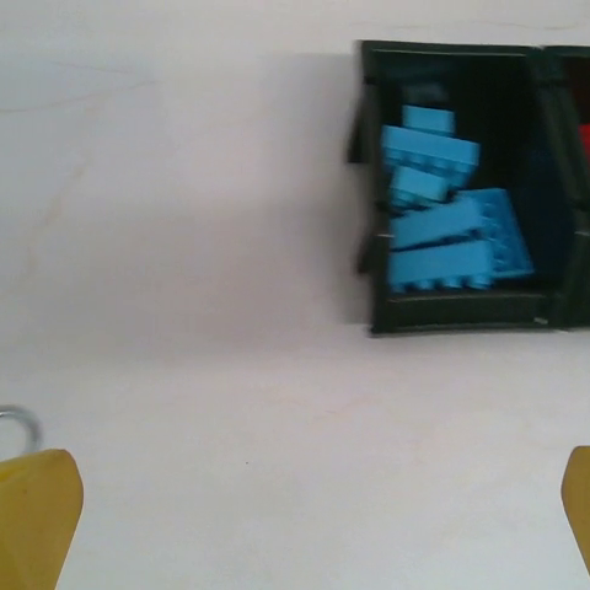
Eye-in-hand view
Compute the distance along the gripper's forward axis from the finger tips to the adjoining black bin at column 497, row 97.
28.9 centimeters
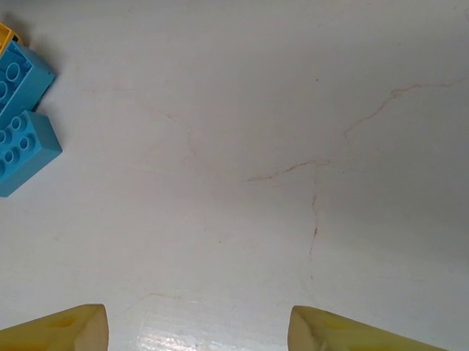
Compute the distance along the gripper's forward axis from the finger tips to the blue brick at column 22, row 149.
15.6 centimeters
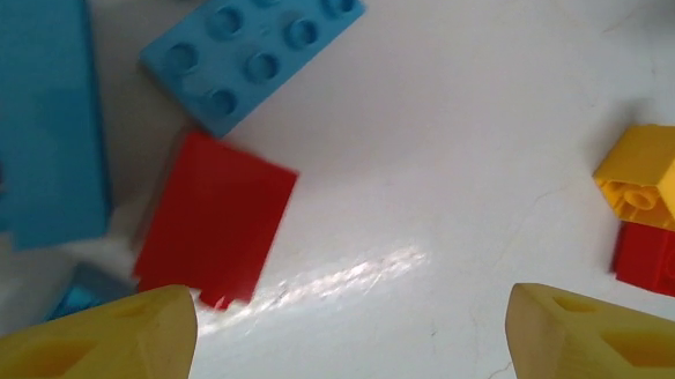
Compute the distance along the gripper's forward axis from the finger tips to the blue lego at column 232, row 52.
5.7 centimeters
